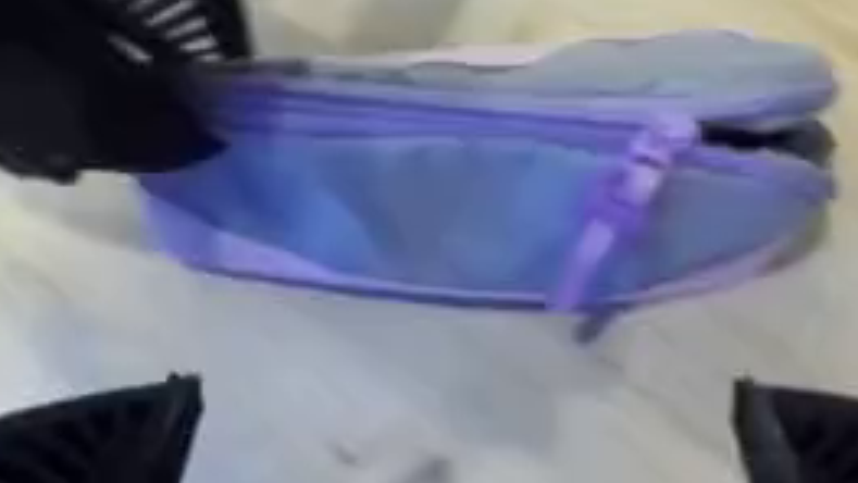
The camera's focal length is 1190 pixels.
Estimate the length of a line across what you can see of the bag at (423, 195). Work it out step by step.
Real size ≈ 21.4 cm
Edge pixels: (147, 214), (827, 169)
Apparent size = √((827 - 147)² + (214 - 169)²) = 681 px
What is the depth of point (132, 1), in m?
0.315
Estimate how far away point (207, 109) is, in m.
0.329
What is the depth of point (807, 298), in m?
0.393
